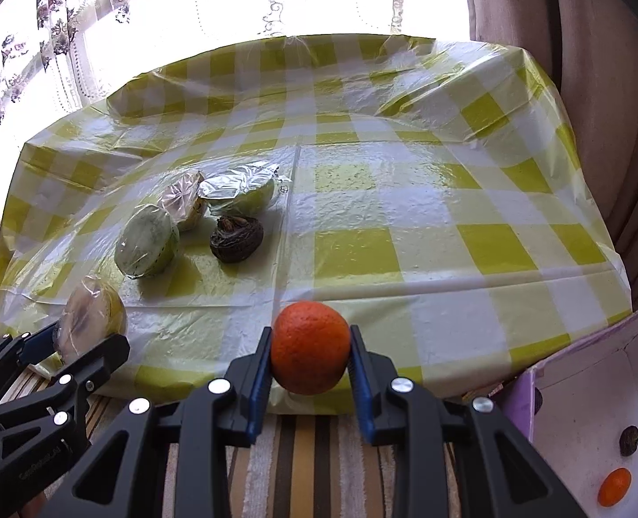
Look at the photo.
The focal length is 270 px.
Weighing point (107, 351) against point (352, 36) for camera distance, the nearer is point (107, 351).
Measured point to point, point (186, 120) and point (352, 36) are 41cm apart.
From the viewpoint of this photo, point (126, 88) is 44cm away.
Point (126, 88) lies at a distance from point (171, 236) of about 60cm.
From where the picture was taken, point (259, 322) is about 15cm away.
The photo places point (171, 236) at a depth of 18cm.
